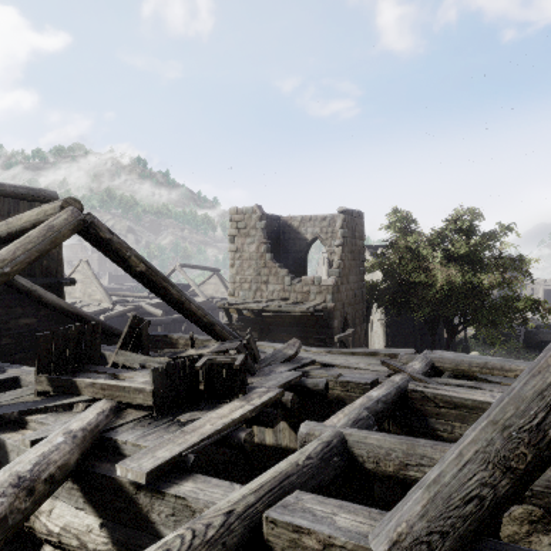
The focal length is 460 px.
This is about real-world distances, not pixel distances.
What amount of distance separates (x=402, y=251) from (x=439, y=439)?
22.2 m

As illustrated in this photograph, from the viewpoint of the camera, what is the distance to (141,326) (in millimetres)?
8362

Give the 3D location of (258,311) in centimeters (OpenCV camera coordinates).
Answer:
(-81, 167, 2260)

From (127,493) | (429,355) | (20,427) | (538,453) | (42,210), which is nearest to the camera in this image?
(538,453)

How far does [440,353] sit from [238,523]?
670 centimetres

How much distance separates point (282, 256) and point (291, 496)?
2605 centimetres

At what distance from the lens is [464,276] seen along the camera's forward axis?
1022 inches

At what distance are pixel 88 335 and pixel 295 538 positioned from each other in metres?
5.04

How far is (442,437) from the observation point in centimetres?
679

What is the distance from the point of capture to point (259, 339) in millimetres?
23731

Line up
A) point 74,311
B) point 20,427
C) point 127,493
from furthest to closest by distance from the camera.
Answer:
point 74,311
point 20,427
point 127,493

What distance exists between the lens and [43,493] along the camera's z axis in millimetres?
3884

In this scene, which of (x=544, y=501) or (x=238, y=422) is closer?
(x=544, y=501)

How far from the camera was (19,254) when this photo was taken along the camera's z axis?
6.97m

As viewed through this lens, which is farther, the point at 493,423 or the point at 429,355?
the point at 429,355

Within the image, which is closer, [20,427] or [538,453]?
[538,453]

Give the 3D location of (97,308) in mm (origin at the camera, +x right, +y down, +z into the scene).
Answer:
(-12617, 2212, 33082)

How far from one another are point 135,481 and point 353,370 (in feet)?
16.9

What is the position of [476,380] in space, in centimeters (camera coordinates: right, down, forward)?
(373, 192, 857)

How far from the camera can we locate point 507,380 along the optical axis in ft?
25.6

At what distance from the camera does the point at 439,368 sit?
29.0ft

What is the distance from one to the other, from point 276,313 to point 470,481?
1901 cm

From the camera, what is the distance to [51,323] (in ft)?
40.8
